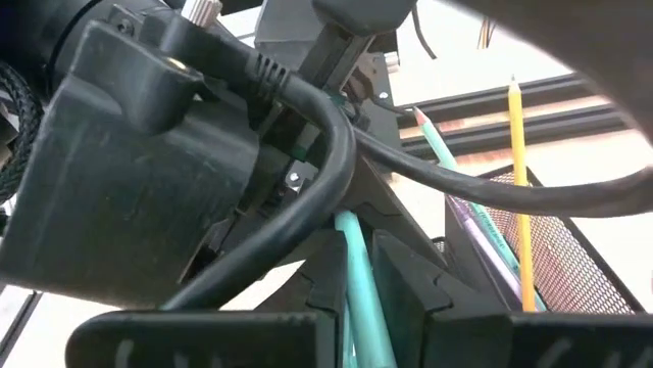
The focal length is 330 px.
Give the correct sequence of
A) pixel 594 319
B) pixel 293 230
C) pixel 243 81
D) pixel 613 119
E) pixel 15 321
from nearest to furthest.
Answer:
pixel 594 319 → pixel 293 230 → pixel 243 81 → pixel 613 119 → pixel 15 321

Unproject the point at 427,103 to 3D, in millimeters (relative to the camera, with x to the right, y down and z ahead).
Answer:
(112, -94, 373)

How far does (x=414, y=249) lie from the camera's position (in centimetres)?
14.4

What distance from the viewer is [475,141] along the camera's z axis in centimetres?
33.5

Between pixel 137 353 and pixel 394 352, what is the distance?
0.196 ft

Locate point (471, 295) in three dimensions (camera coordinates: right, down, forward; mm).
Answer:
(28, 21, 64)

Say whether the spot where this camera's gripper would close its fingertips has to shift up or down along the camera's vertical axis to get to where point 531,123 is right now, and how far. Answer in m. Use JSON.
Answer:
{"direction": "up", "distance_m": 0.083}

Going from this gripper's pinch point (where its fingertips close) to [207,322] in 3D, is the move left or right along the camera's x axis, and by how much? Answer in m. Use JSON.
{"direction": "left", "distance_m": 0.023}

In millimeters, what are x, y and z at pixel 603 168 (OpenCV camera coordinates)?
(248, -17, 294)

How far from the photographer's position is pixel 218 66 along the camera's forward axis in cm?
9.7

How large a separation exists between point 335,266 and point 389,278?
0.58 inches

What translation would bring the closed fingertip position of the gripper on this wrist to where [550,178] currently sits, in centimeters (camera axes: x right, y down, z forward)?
(19.4, -2.6, 19.2)

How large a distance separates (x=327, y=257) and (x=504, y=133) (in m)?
0.32

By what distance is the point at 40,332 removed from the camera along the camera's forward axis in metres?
0.33

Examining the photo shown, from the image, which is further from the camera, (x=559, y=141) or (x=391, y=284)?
(x=559, y=141)

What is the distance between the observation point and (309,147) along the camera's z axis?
120 mm

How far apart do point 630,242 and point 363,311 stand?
11.01 inches

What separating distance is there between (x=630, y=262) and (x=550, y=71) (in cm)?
22.8

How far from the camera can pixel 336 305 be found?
61 mm

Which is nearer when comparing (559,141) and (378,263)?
(378,263)

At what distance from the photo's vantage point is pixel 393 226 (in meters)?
0.14

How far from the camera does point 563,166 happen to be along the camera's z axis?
304 mm

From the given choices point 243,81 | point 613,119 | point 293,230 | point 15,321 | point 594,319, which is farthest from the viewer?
point 15,321

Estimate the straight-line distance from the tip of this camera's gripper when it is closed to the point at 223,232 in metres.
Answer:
0.05

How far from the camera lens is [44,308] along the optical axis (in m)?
0.35

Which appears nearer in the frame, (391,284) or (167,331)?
(167,331)
